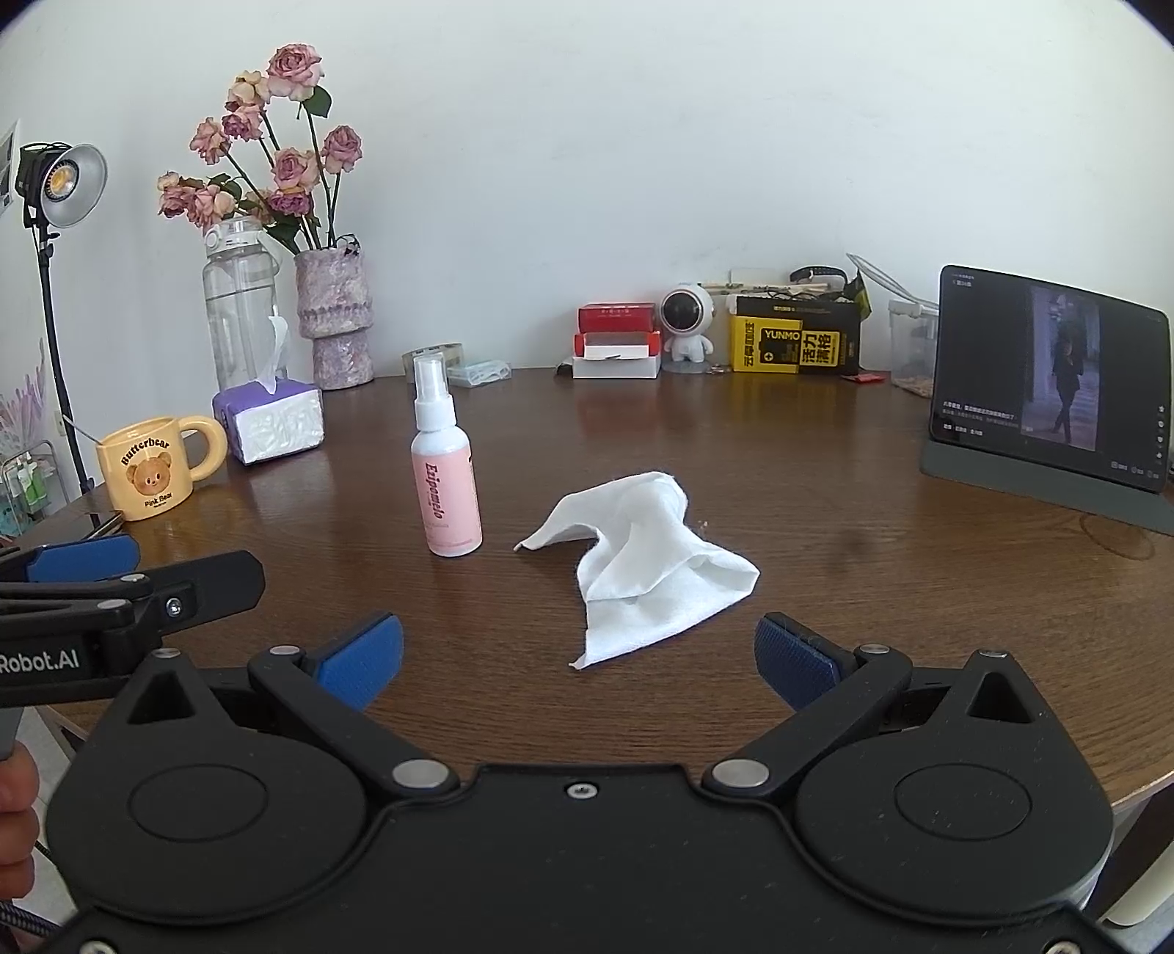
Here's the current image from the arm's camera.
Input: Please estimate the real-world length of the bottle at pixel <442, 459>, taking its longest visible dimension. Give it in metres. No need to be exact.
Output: 0.12
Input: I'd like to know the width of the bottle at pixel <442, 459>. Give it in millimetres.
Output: 33
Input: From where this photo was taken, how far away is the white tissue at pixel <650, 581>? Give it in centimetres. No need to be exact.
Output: 26
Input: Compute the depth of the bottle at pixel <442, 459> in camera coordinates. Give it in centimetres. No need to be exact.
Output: 30
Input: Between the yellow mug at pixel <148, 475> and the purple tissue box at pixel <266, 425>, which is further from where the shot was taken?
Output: purple tissue box
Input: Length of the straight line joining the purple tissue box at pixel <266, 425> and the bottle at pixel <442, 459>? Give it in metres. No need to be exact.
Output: 0.32
